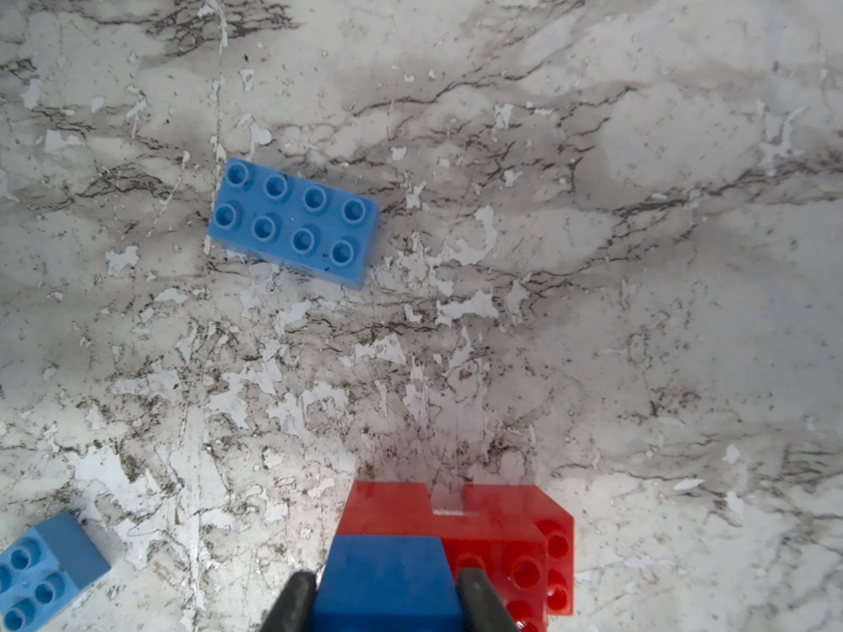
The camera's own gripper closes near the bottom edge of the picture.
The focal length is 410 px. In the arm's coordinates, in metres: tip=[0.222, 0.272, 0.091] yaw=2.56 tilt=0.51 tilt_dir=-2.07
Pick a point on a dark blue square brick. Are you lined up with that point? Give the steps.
Dark blue square brick: at (387, 610)
Going straight down, the gripper lands at: (378, 599)
Error right in the picture ≈ 0.003 m
Error up in the picture ≈ 0.009 m (as if seen from straight overhead; perspective puts the point's pixel below the landing spot)
Picture right, in the arm's axes = (cos(yaw), sin(yaw)) = (cos(2.56), sin(2.56)) = (-0.836, 0.549)
Picture up, in the arm's axes = (-sin(yaw), cos(yaw)) = (-0.549, -0.836)
Move = error right × picture right + error up × picture up = 0.003 × (-0.836, 0.549) + 0.009 × (-0.549, -0.836) = (-0.007, -0.006) m
Goal = tip + move = (0.222, 0.272) + (-0.007, -0.006) = (0.215, 0.266) m
Distance to move = √((-0.007)² + (-0.006)²) = 0.009 m
Lined up (within 0.02 m)? 0.009 < 0.02, so yes
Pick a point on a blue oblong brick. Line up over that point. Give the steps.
Blue oblong brick: at (295, 222)
Going straight down, the gripper lands at: (378, 599)
Error right in the picture ≈ -0.037 m
Error up in the picture ≈ 0.107 m
Picture right, in the arm's axes = (cos(yaw), sin(yaw)) = (cos(2.56), sin(2.56)) = (-0.836, 0.549)
Picture up, in the arm's axes = (-sin(yaw), cos(yaw)) = (-0.549, -0.836)
Move = error right × picture right + error up × picture up = -0.037 × (-0.836, 0.549) + 0.107 × (-0.549, -0.836) = (-0.028, -0.110) m
Goal = tip + move = (0.222, 0.272) + (-0.028, -0.110) = (0.194, 0.162) m
Distance to move = √((-0.028)² + (-0.110)²) = 0.114 m
Lined up to begin with (within 0.02 m)? 0.114 ≥ 0.02, so no
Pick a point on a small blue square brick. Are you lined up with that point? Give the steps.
Small blue square brick: at (42, 575)
Going straight down, the gripper lands at: (378, 599)
Error right in the picture ≈ -0.140 m
Error up in the picture ≈ -0.027 m (as if seen from straight overhead; perspective puts the point's pixel above the landing spot)
Picture right, in the arm's axes = (cos(yaw), sin(yaw)) = (cos(2.56), sin(2.56)) = (-0.836, 0.549)
Picture up, in the arm's axes = (-sin(yaw), cos(yaw)) = (-0.549, -0.836)
Move = error right × picture right + error up × picture up = -0.140 × (-0.836, 0.549) + (-0.027) × (-0.549, -0.836) = (0.132, -0.054) m
Goal = tip + move = (0.222, 0.272) + (0.132, -0.054) = (0.354, 0.218) m
Distance to move = √(0.132² + (-0.054)²) = 0.143 m
Lined up (within 0.02 m)? 0.143 ≥ 0.02, so no
